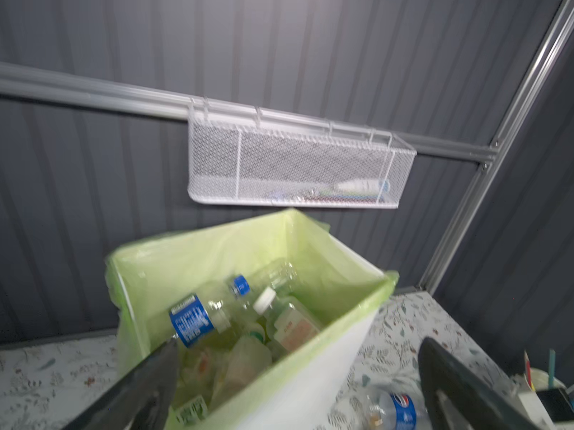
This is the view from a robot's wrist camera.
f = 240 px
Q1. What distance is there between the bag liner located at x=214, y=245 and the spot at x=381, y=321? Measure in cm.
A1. The distance is about 53.8 cm.

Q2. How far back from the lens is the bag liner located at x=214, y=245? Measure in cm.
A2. About 37.2 cm.

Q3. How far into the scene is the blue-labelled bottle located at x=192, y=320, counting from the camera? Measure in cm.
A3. The blue-labelled bottle located at x=192, y=320 sits about 34.4 cm away.

